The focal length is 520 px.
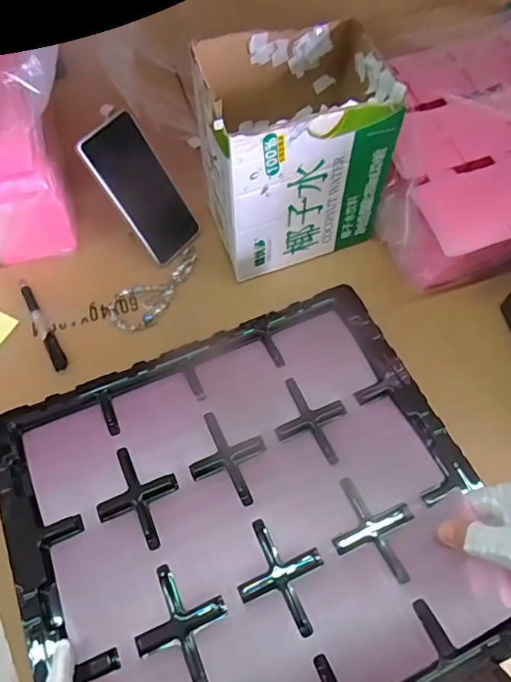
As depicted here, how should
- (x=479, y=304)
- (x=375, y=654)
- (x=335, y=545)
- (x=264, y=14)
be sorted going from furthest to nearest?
(x=264, y=14) → (x=479, y=304) → (x=335, y=545) → (x=375, y=654)

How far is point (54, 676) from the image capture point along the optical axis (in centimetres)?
34.2

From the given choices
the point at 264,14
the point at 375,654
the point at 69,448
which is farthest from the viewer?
the point at 264,14

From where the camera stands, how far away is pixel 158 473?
17.71 inches

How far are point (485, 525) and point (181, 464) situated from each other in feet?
0.798

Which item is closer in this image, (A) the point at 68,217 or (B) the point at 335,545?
(B) the point at 335,545

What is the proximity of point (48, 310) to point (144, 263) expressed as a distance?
0.124m

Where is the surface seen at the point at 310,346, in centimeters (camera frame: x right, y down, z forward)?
(5.4, 0.6, 50.7)

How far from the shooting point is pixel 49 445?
0.460 meters

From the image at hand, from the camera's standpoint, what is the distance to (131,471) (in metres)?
0.450

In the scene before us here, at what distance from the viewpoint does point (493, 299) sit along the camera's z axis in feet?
1.955

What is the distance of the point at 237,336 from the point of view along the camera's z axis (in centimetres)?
50.7

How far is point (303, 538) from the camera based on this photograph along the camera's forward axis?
42.2 cm

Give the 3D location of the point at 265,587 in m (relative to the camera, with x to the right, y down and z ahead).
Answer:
(0.008, 0.191, 0.404)

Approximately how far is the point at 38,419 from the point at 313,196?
1.158ft

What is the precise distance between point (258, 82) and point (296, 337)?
28.5 centimetres

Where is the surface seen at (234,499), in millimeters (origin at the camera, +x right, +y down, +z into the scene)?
(-18, 133, 438)

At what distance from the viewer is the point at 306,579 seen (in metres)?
0.405

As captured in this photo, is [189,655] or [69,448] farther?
[69,448]

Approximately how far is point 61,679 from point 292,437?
9.57 inches

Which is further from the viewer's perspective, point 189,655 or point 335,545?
point 335,545

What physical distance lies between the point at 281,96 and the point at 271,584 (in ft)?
1.666

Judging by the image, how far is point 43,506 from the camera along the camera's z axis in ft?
1.428
